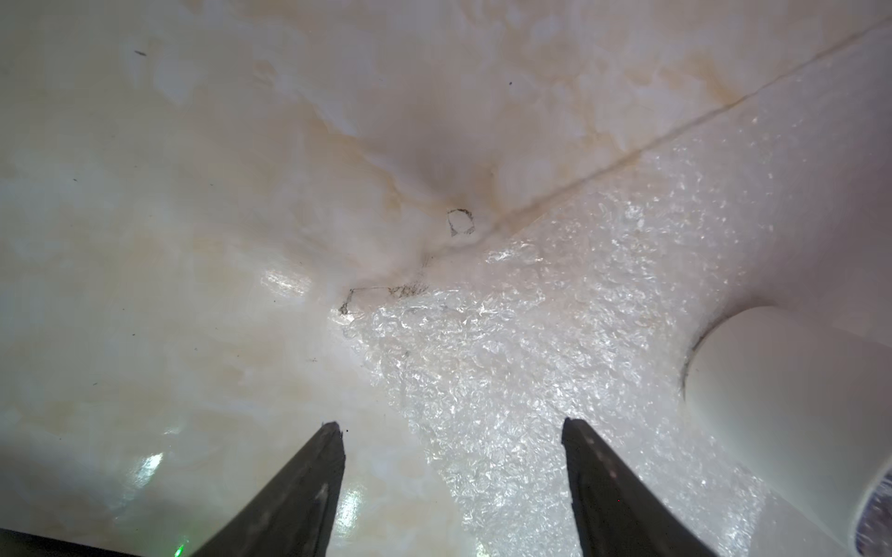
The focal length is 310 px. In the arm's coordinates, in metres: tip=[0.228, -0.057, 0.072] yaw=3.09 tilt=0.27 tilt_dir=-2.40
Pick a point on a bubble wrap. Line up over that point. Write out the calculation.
Bubble wrap: pixel (559, 320)
Spot straight below the gripper: (422, 342)
Error right in the image ≈ 0.073 m
Error up in the image ≈ 0.006 m
Image right, in the arm's axes = (cos(yaw), sin(yaw)) = (cos(3.09), sin(3.09)) = (-0.999, 0.052)
Image up, in the arm's axes = (-sin(yaw), cos(yaw)) = (-0.052, -0.999)
Move = error right × image right + error up × image up = 0.073 × (-0.999, 0.052) + 0.006 × (-0.052, -0.999) = (-0.073, -0.002) m
Goal = tip + move = (0.228, -0.057) + (-0.073, -0.002) = (0.155, -0.059) m
Length of the move = √((-0.073)² + (-0.002)²) = 0.073 m
Already lined up (within 0.02 m)? 0.073 ≥ 0.02, so no
